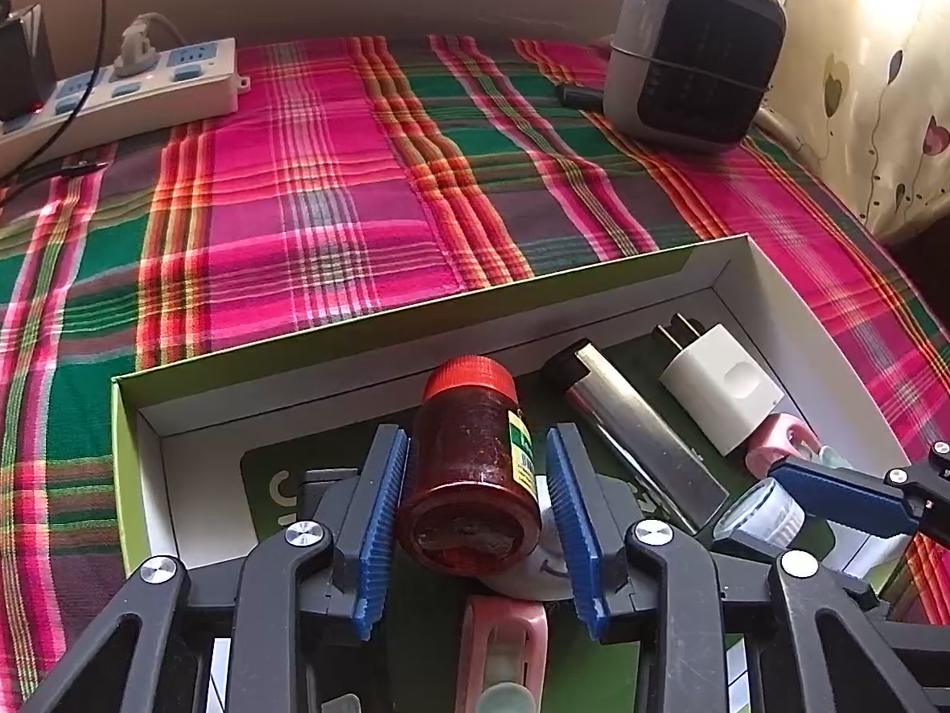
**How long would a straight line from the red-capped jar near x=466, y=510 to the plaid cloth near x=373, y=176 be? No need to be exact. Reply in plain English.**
The distance of the red-capped jar near x=466, y=510 from the plaid cloth near x=373, y=176 is about 0.18 m.

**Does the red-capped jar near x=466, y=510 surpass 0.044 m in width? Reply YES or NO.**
NO

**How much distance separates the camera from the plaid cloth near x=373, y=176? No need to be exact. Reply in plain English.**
The plaid cloth near x=373, y=176 sits 0.23 m from the camera.

